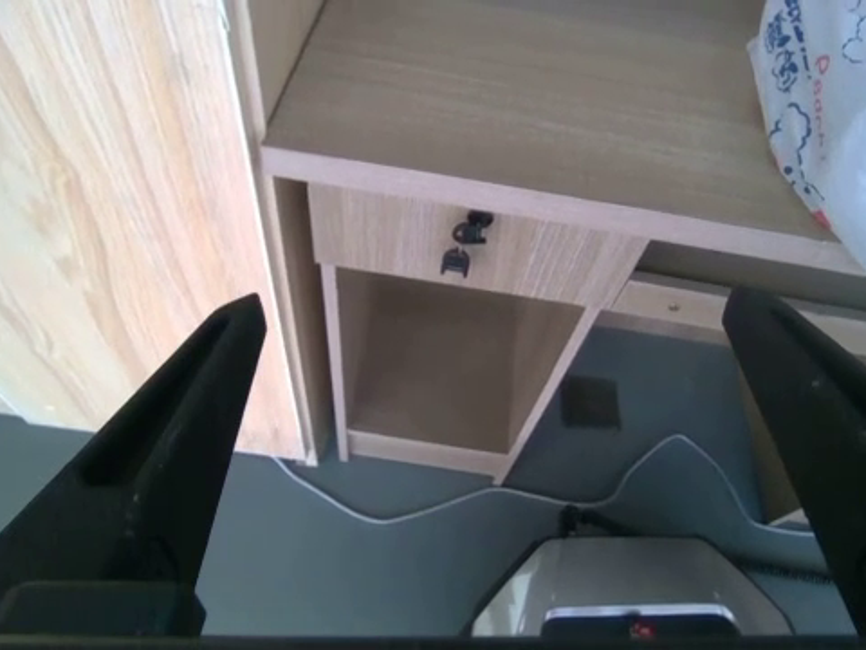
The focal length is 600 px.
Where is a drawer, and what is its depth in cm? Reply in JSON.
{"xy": [558, 262], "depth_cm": 53.2}
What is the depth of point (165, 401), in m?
0.099
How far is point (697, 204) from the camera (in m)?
0.462
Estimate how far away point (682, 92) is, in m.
0.544
